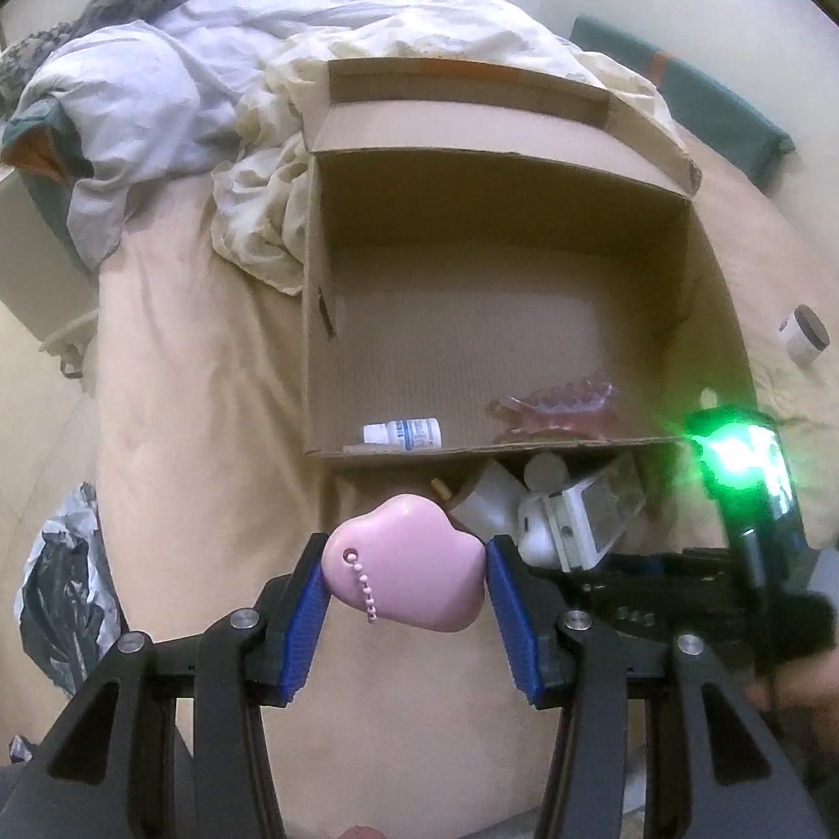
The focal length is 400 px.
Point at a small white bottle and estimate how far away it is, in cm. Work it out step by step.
Location: (413, 435)
Endpoints: (363, 437), (440, 433)
Apparent span = √((440 - 363)² + (437 - 433)²) = 77 px
True span ≈ 4.8 cm
Distance from the camera = focal length × true span / apparent span = 400 × 4.8 / 77 = 24.9 cm
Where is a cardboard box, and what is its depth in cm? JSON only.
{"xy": [506, 231], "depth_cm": 28.1}
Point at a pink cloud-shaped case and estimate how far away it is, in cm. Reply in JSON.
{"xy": [399, 563], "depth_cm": 10.2}
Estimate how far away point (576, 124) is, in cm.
27.8
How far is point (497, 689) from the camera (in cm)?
20.6
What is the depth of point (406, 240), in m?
0.288
